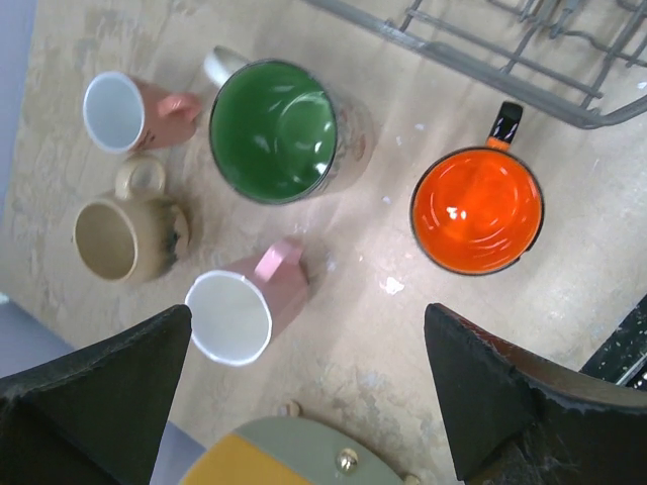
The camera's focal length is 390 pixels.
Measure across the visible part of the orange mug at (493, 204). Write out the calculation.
Actual span ≈ 8.3 cm
Endpoints: (450, 153), (530, 247)
Apparent span = √((530 - 450)² + (247 - 153)²) = 123 px
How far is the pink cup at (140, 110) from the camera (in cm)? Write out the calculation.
Actual span ≈ 6.4 cm
Endpoints: (128, 150), (149, 82)
Apparent span = √((149 - 128)² + (150 - 82)²) = 71 px
Distance = focal length · actual span / apparent span = 390 · 6.4 / 71 = 35.2 cm
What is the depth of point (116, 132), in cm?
36.6
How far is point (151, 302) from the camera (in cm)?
49.8
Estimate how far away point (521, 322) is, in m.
0.356
